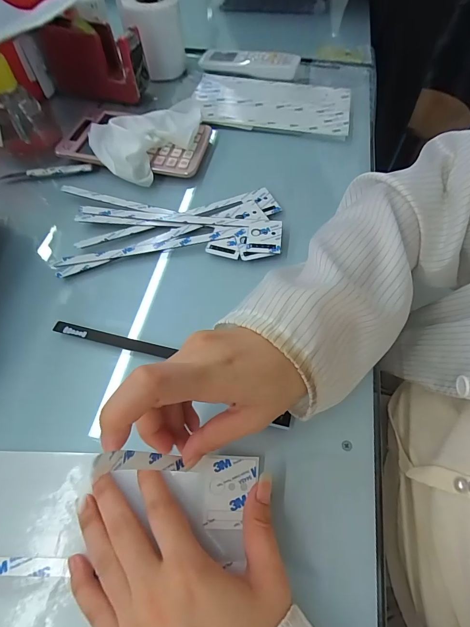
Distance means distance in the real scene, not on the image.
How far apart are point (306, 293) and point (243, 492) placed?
5.76 inches

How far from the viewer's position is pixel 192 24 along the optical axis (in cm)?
76.2

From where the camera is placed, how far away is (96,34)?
484 millimetres

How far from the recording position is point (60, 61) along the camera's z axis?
51.0 cm

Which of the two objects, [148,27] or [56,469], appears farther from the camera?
[148,27]

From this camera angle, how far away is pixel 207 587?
6.72 inches

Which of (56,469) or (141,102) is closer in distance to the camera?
(56,469)

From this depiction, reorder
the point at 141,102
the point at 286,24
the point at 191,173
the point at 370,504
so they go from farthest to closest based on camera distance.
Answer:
the point at 286,24 → the point at 141,102 → the point at 191,173 → the point at 370,504

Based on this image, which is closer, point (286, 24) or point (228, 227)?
point (228, 227)

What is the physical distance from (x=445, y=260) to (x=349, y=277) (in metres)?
0.11

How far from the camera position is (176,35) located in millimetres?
537

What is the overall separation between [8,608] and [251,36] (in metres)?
1.02

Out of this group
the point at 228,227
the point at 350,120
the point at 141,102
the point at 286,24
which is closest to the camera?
the point at 228,227

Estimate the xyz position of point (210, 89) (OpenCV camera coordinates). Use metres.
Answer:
(-0.037, -0.347, 0.543)

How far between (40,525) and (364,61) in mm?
753

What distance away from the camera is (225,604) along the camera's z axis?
0.17m

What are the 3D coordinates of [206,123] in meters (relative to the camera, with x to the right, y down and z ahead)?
(-0.038, -0.267, 0.490)

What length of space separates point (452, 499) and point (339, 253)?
0.714 ft

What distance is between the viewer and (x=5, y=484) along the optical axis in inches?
9.57

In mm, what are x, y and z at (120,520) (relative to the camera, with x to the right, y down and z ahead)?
(-70, 127, 204)

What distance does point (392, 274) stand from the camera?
24.7 cm

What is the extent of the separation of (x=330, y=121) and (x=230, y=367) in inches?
17.63

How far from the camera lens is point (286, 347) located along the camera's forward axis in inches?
7.80
